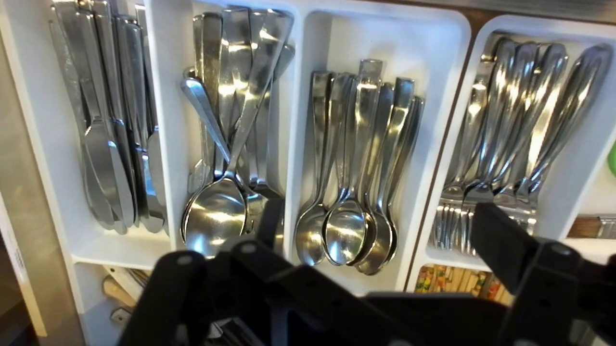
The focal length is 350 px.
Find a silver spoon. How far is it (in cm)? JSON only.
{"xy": [349, 222], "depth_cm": 34.8}
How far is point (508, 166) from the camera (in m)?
0.319
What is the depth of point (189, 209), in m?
0.353
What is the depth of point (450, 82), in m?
0.270
